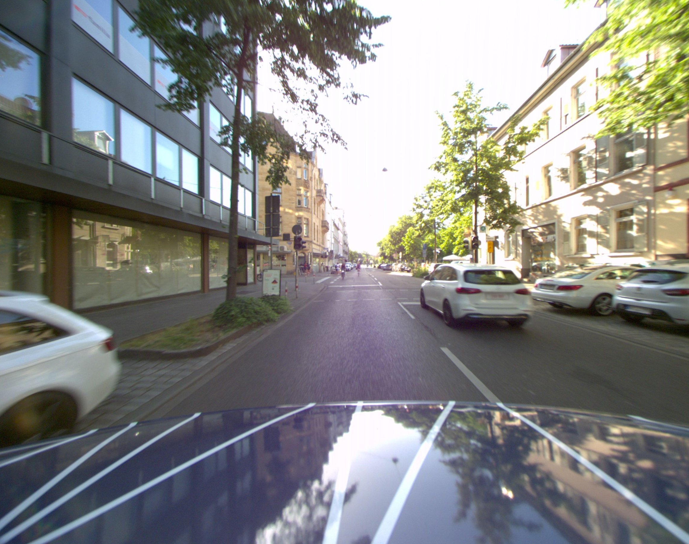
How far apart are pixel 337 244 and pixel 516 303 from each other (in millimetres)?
73292

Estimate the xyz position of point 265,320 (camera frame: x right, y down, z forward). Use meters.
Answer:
(-2.06, 1.28, 7.36)

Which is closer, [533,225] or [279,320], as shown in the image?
[279,320]

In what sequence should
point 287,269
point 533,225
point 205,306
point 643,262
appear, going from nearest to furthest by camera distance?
point 205,306
point 643,262
point 533,225
point 287,269

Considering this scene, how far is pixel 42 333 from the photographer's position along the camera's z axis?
2.35 m

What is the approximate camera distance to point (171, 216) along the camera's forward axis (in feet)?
28.8

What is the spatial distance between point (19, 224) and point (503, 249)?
1073 inches

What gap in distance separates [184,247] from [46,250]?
195 inches

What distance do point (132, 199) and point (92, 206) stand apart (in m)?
2.94

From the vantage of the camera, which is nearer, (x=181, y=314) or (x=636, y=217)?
(x=181, y=314)

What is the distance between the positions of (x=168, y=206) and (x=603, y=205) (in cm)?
2024

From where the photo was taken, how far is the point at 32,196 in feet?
17.7

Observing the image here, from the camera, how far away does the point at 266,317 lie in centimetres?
726

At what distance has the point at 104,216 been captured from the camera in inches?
300

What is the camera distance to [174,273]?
11064 millimetres

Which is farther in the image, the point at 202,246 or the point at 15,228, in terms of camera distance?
the point at 202,246

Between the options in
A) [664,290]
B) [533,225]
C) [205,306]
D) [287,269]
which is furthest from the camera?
[287,269]

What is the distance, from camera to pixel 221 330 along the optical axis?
6.32m

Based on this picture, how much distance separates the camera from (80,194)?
20.1ft

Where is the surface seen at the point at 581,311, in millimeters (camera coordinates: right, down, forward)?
(6614, 1106, 7159)

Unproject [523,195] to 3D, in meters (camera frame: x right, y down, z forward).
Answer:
(14.01, -5.93, 20.21)

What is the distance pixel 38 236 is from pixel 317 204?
3782cm

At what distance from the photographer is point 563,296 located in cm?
731
